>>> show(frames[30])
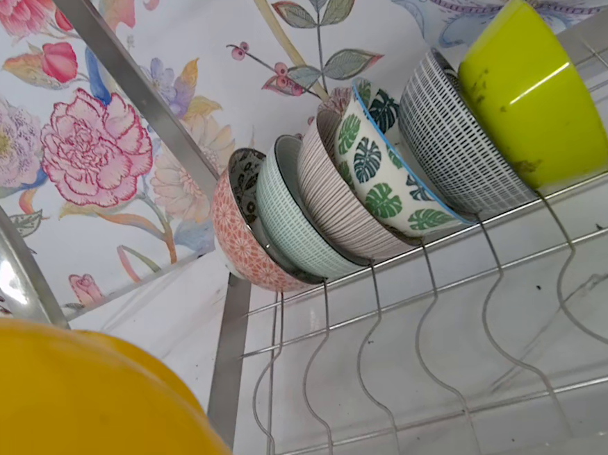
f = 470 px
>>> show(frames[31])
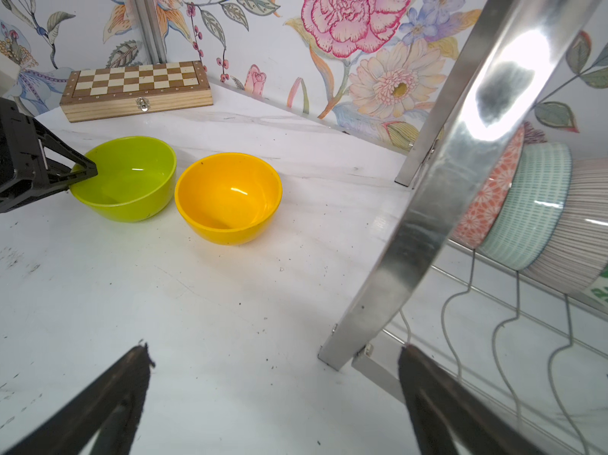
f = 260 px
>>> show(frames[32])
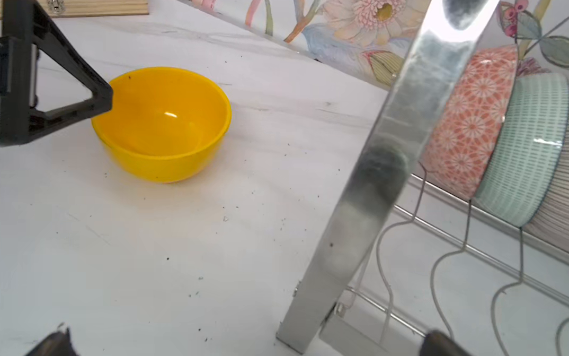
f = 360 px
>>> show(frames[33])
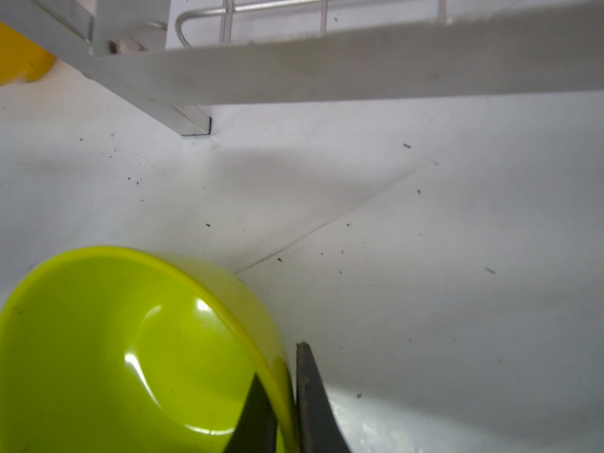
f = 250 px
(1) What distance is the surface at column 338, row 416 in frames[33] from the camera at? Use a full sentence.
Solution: Judging by eye, the surface at column 338, row 416 in frames[33] is 0.121 meters from the camera.
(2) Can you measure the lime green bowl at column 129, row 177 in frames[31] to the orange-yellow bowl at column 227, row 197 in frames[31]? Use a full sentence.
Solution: From the lime green bowl at column 129, row 177 in frames[31] to the orange-yellow bowl at column 227, row 197 in frames[31] it is 0.138 meters.
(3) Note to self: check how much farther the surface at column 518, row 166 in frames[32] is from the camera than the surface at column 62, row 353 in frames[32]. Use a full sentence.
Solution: From the camera, the surface at column 518, row 166 in frames[32] is more distant than the surface at column 62, row 353 in frames[32] by 0.173 meters.
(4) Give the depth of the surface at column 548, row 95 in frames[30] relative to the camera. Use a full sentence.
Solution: The distance from the camera to the surface at column 548, row 95 in frames[30] is 0.266 meters.
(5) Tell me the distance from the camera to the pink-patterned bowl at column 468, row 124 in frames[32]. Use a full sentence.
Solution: The distance from the camera to the pink-patterned bowl at column 468, row 124 in frames[32] comes out to 0.261 meters.
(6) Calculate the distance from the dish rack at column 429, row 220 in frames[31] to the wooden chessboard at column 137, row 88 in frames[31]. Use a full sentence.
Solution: The straight-line distance between the dish rack at column 429, row 220 in frames[31] and the wooden chessboard at column 137, row 88 in frames[31] is 0.499 meters.
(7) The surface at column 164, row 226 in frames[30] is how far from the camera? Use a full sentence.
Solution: The camera is separated from the surface at column 164, row 226 in frames[30] by 0.618 meters.
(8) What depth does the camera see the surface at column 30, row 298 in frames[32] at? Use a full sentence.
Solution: Along the camera's viewing axis, the surface at column 30, row 298 in frames[32] is 0.223 meters out.
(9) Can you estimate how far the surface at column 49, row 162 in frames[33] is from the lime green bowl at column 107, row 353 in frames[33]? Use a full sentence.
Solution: The vector from the lime green bowl at column 107, row 353 in frames[33] to the surface at column 49, row 162 in frames[33] has a length of 0.146 meters.
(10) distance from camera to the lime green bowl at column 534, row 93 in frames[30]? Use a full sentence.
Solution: Judging by eye, the lime green bowl at column 534, row 93 in frames[30] is 0.268 meters from the camera.
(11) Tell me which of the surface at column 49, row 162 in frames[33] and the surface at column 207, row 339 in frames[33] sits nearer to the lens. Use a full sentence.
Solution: When the surface at column 49, row 162 in frames[33] and the surface at column 207, row 339 in frames[33] are compared by distance to the camera, the closer is the surface at column 207, row 339 in frames[33].
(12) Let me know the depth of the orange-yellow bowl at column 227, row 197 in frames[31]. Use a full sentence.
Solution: The depth at the orange-yellow bowl at column 227, row 197 in frames[31] is 0.303 meters.
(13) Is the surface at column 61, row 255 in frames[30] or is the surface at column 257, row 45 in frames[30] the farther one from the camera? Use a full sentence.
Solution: Between the surface at column 61, row 255 in frames[30] and the surface at column 257, row 45 in frames[30], the more distant from the lens is the surface at column 61, row 255 in frames[30].
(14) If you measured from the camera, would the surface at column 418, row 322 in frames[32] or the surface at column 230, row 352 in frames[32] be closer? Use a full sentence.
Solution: Weighing the surface at column 418, row 322 in frames[32] against the surface at column 230, row 352 in frames[32] for camera distance, the nearer is the surface at column 230, row 352 in frames[32].
